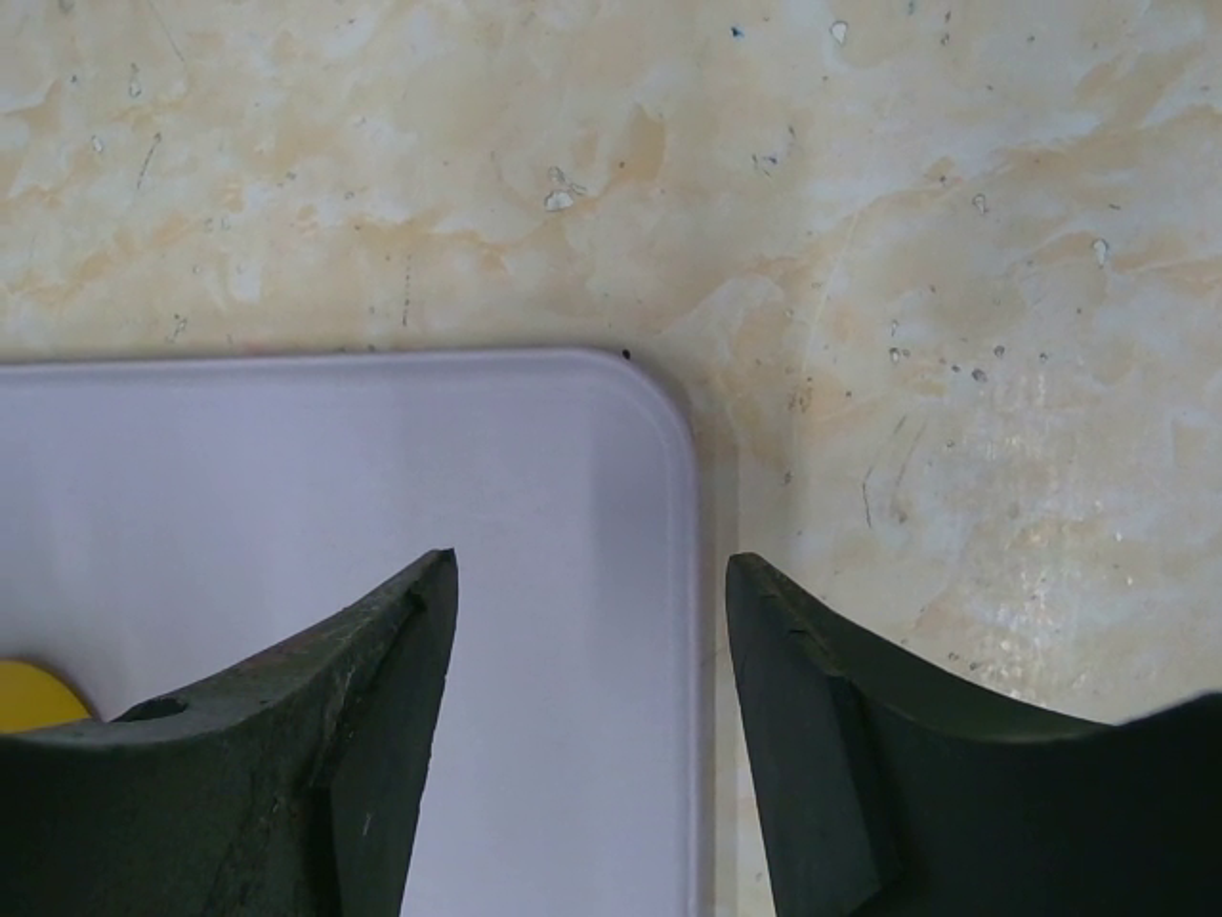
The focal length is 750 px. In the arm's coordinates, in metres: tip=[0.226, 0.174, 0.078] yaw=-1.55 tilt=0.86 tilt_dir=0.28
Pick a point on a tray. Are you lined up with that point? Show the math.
Tray: pixel (197, 507)
Where the gripper would land if lowered straight down: (660, 524)
Error right in the image ~ -0.160 m
Error up in the image ~ -0.001 m
Image right, in the arm's axes = (cos(yaw), sin(yaw)) = (cos(-1.55), sin(-1.55)) = (0.021, -1.000)
Image up, in the arm's axes = (-sin(yaw), cos(yaw)) = (1.000, 0.021)
Move = error right * image right + error up * image up = -0.160 * (0.021, -1.000) + (-0.001) * (1.000, 0.021) = (-0.004, 0.160) m
Target = tip + move = (0.226, 0.174) + (-0.004, 0.160) = (0.222, 0.334) m
Length of the move = sqrt((-0.004)**2 + 0.160**2) = 0.160 m
Lined up (within 0.02 m)? 0.160 >= 0.02, so no
